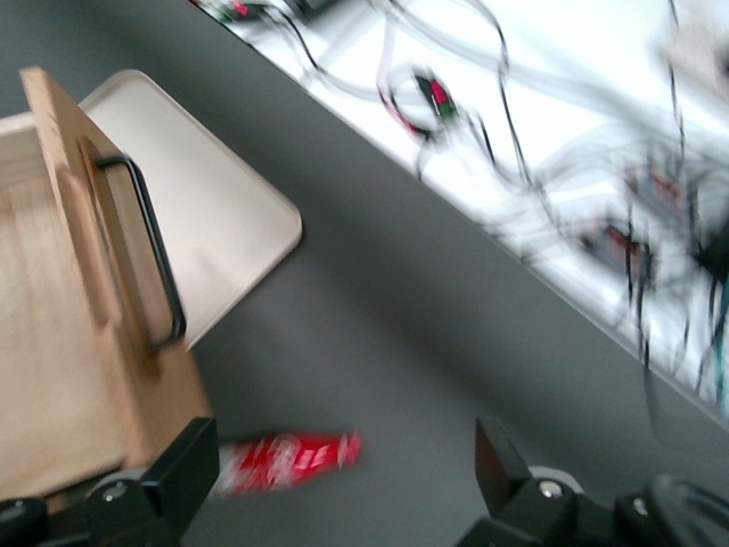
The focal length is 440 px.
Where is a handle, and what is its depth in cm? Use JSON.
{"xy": [173, 295], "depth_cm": 27.9}
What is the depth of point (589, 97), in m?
0.653
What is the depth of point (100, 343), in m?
0.231
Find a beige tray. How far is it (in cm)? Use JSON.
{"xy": [229, 227], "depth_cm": 61.3}
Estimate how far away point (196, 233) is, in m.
0.611
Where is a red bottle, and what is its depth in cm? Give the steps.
Position in the image: (279, 462)
Edge pixels: (281, 434), (287, 487)
Size in pixels = √((287 − 281)² + (487 − 434)²) = 53 px
Real size ≈ 6.5 cm
Distance from the camera = focal length × real size / size in pixels = 440 × 6.5 / 53 = 54.0 cm
